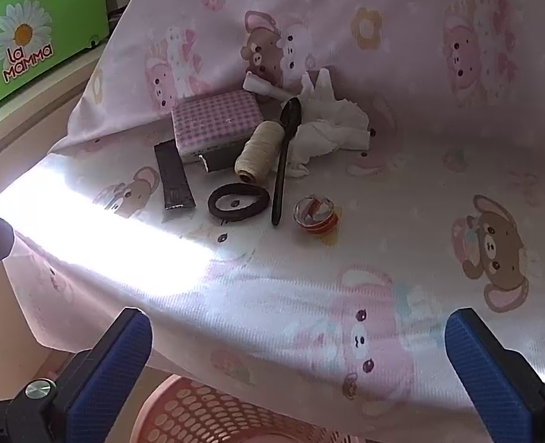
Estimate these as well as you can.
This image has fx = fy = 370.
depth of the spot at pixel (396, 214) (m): 0.24
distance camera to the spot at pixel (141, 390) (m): 0.58
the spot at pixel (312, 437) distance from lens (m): 0.47
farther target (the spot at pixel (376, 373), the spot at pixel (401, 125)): spot at pixel (401, 125)
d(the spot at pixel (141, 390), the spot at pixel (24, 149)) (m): 0.44
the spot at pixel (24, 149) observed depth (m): 0.46
